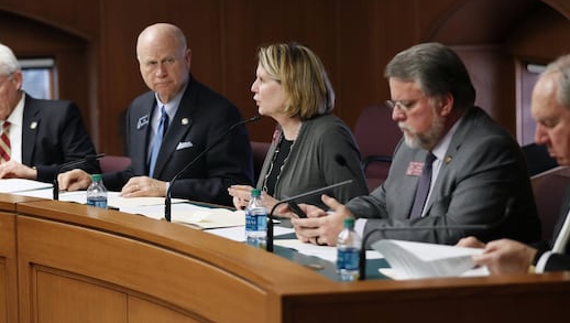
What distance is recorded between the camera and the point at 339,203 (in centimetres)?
603

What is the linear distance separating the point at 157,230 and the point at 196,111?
2.74 m

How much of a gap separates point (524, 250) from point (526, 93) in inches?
277

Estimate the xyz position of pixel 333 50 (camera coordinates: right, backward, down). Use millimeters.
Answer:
(377, -13073, -856)

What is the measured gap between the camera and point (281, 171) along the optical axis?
6.83 metres

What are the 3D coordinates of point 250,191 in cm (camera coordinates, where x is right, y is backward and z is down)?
(-13, -637, 11)

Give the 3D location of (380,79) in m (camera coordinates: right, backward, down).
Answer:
(0.70, -12.47, -0.60)

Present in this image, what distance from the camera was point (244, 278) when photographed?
14.0 ft

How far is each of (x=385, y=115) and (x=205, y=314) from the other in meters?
6.27

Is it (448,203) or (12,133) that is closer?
(448,203)

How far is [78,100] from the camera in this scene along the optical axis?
40.8 ft

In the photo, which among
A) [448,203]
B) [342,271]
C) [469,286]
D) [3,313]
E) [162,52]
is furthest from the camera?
[162,52]

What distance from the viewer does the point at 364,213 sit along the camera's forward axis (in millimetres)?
6013

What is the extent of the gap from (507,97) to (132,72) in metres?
2.74

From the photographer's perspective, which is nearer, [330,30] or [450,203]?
[450,203]

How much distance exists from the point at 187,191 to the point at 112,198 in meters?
0.42

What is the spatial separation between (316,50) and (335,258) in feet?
26.7

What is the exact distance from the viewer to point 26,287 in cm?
612

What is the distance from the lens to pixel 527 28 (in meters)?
10.9

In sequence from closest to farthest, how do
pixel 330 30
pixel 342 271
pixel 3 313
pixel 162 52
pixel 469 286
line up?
pixel 469 286 < pixel 342 271 < pixel 3 313 < pixel 162 52 < pixel 330 30

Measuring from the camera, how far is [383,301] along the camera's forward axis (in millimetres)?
3735

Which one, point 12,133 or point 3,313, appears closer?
point 3,313

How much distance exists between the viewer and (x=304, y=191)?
664 centimetres
